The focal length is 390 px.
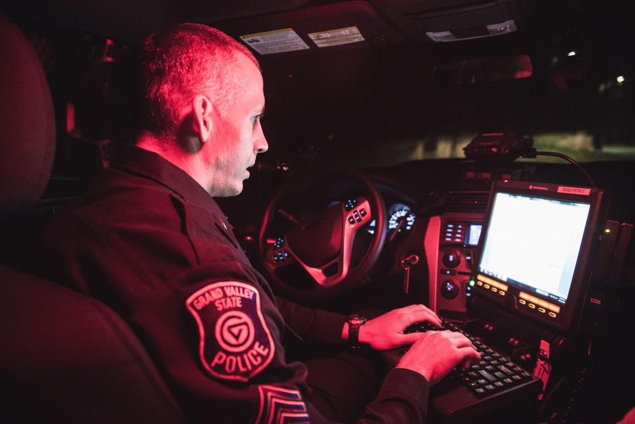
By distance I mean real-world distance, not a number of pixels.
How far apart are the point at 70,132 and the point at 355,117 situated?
1.87m

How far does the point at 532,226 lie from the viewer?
1.22m

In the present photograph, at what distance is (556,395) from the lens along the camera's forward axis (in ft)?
3.69

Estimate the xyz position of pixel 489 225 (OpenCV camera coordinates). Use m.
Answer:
(0.62, 0.05, 1.41)

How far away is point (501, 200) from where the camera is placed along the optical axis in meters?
1.37

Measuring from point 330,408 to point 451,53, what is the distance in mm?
2004

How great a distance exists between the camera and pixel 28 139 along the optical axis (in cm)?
76

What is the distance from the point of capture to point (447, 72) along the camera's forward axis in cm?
232

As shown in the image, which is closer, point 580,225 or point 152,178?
point 152,178

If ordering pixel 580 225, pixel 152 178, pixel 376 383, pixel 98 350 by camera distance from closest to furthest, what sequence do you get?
pixel 98 350, pixel 152 178, pixel 580 225, pixel 376 383

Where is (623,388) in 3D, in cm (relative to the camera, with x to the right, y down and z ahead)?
(104, 60, 131)

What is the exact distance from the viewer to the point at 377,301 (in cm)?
195

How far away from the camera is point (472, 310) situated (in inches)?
55.0

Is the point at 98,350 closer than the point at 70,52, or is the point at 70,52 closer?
the point at 98,350

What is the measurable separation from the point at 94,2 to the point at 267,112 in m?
1.29

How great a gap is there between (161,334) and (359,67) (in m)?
2.18

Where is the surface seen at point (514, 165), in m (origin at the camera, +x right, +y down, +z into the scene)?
(0.85, -0.20, 1.67)

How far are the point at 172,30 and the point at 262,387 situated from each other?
87 cm

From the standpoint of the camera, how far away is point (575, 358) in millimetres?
1129

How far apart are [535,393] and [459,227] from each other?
74 cm

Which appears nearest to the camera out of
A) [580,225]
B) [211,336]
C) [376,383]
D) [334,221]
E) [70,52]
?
[211,336]

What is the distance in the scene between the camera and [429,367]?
0.99 meters

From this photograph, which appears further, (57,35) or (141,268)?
(57,35)
